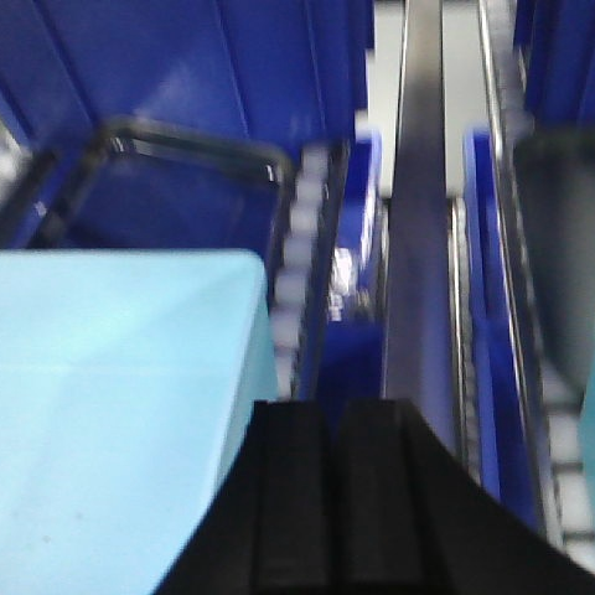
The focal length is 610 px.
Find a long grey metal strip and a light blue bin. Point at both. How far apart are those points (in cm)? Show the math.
Long grey metal strip: pixel (418, 358), depth ≈ 36.2 cm
Light blue bin: pixel (98, 377), depth ≈ 37.0 cm
Offset in the image plane ≈ 19.1 cm
Depth offset = 37.0 − 36.2 = 0.8 cm
Straight-line distance = √(offset in the image plane² + depth offset²) = √(19.1² + 0.8²) = 19.1 cm
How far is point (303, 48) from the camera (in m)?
0.449
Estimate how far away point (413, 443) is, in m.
0.098
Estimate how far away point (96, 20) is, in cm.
45.0
